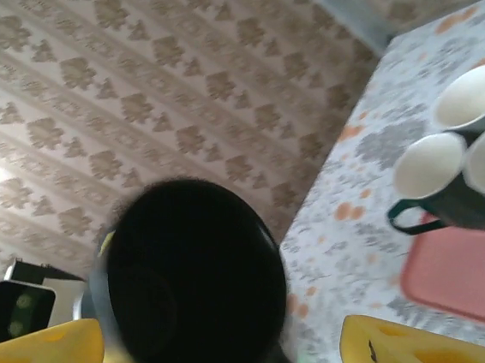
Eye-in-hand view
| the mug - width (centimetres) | 8 |
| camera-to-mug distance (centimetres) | 18 |
